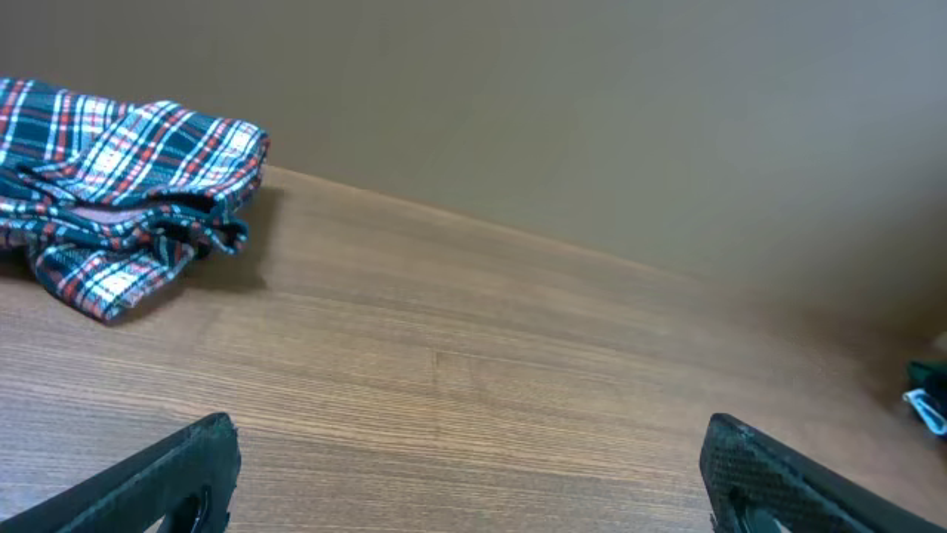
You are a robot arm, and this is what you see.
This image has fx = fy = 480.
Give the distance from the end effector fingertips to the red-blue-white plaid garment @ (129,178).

Around 0.392 m to the red-blue-white plaid garment @ (129,178).

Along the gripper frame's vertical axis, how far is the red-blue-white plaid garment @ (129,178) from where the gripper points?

The up/down move of the end effector in its own frame that lines it up with the red-blue-white plaid garment @ (129,178) is 0.027 m down.

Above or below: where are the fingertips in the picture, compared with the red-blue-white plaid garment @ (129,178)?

In the picture, the fingertips are below the red-blue-white plaid garment @ (129,178).

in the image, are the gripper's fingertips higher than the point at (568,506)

Yes.

